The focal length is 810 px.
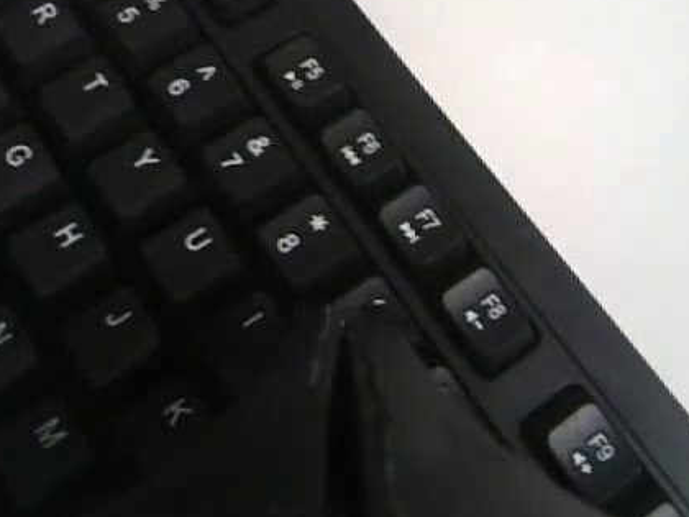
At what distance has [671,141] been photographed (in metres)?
0.187

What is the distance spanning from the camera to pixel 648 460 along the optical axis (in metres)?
0.146

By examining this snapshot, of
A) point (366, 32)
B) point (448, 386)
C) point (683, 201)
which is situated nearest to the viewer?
point (448, 386)

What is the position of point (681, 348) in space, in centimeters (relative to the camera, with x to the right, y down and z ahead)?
(7.1, 1.9, 17.6)

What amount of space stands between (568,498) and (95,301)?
100 mm

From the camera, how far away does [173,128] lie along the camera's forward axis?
154mm

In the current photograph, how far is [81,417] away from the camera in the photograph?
141 millimetres

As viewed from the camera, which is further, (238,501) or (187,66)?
(187,66)

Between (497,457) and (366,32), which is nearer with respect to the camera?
(497,457)

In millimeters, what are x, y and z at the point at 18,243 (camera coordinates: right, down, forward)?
(-59, -3, 146)

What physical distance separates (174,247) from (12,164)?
35 mm

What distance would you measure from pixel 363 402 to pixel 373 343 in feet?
0.046

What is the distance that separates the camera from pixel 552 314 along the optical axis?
15.1 centimetres

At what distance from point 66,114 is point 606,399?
4.42 inches

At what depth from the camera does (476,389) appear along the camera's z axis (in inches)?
5.79

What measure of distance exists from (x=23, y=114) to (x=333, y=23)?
2.51 inches

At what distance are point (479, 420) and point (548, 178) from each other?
0.059 m

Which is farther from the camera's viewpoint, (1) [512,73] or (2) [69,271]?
(1) [512,73]

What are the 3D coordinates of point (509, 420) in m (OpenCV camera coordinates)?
(0.029, 0.028, 0.146)

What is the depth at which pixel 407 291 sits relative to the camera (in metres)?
0.150

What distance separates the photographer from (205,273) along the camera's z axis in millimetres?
147

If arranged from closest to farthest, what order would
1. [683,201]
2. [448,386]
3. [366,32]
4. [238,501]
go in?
[238,501] → [448,386] → [366,32] → [683,201]

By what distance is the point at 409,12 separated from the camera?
183mm
